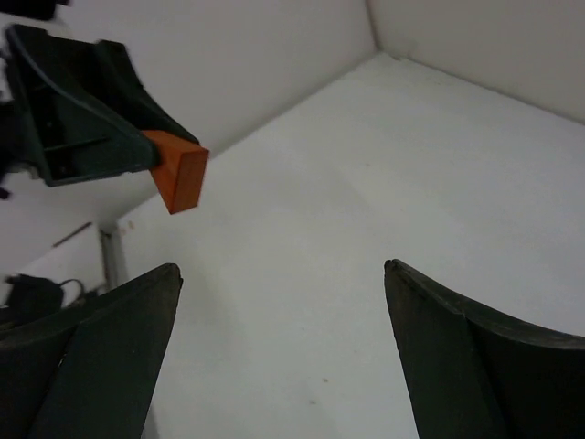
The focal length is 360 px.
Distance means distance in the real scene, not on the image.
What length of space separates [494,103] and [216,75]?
1.644 feet

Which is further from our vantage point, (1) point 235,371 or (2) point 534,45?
(2) point 534,45

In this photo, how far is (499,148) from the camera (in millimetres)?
525

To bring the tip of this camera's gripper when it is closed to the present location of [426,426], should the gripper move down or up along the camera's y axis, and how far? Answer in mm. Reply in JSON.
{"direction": "down", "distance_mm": 40}

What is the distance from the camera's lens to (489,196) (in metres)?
0.480

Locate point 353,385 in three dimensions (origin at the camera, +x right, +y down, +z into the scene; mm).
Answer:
(64, 177, 390)

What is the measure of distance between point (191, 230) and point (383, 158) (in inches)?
14.12

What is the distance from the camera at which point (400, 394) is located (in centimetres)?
36.8

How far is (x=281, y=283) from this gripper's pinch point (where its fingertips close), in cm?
36.7

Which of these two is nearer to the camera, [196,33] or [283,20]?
[196,33]

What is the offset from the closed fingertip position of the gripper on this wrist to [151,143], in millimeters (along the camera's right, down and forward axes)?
(-81, -67, 67)

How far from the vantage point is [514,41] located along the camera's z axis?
1.717ft

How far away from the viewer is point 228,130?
0.772 meters

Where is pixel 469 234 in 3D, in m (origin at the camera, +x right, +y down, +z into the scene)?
(0.222, 0.016, 0.456)

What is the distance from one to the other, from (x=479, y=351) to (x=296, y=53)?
766mm

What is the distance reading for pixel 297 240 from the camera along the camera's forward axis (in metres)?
0.549

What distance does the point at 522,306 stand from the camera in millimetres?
380

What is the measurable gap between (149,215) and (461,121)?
1.985 feet

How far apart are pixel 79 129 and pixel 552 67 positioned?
58.1 centimetres

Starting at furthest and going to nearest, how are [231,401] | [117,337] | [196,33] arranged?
[196,33], [231,401], [117,337]

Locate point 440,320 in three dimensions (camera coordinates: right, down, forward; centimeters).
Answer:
(3.8, 2.5, 9.3)

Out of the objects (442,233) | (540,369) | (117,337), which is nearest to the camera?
(540,369)

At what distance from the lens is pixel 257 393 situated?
42.2 cm

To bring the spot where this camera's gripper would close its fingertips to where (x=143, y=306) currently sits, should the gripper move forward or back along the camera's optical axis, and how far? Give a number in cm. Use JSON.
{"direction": "back", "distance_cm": 3.6}

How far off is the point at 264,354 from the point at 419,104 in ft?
1.650

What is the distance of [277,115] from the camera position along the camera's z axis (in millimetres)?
802

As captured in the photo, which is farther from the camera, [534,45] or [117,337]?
[534,45]
